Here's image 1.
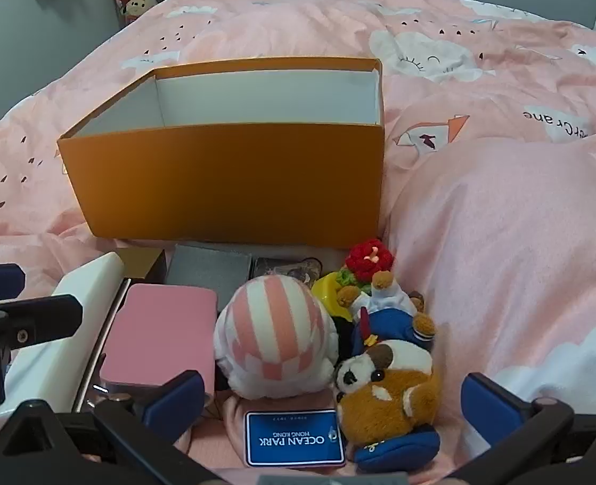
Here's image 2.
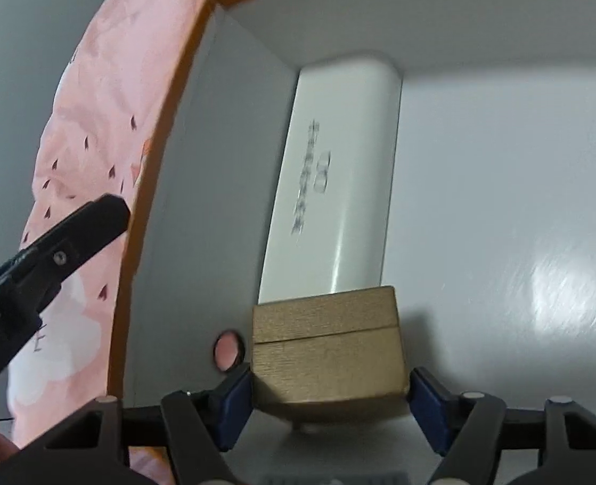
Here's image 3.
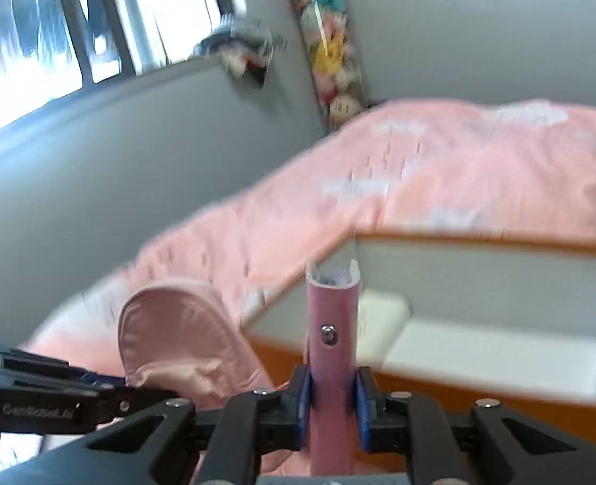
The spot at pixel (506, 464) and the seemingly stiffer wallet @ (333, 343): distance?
6.4 centimetres
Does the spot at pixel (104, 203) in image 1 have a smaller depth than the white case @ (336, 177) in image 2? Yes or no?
No
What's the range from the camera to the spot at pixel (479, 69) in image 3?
174.2 centimetres
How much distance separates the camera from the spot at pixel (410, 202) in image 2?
21.9 centimetres
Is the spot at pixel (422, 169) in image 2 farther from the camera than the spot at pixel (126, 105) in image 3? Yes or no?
No
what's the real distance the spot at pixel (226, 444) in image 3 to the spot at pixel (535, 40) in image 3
207.0 centimetres
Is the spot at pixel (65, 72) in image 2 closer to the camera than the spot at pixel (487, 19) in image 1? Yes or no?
Yes
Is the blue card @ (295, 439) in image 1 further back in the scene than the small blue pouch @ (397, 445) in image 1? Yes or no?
Yes
